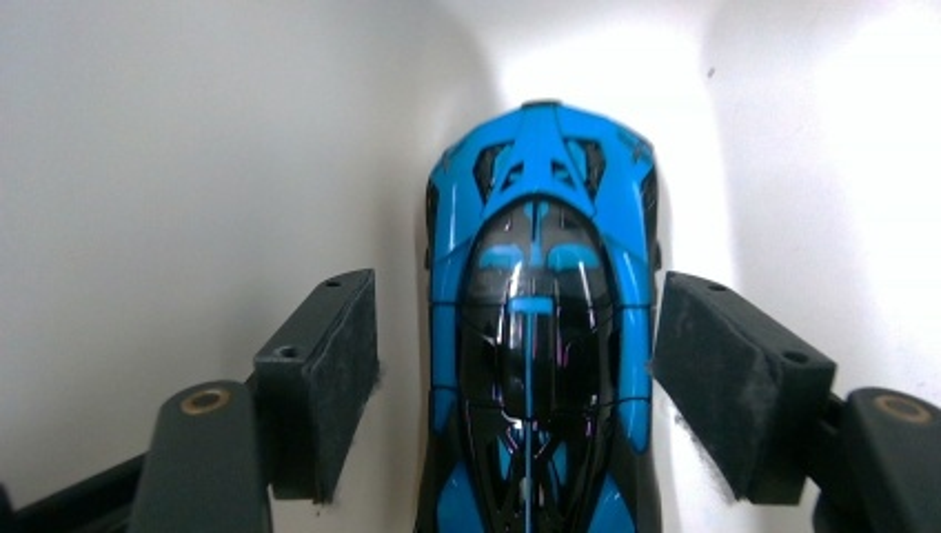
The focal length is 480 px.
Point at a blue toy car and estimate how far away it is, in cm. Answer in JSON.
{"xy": [544, 260], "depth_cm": 13.2}
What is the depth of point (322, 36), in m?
0.190
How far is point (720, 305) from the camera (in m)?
0.085
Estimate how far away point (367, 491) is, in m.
0.172
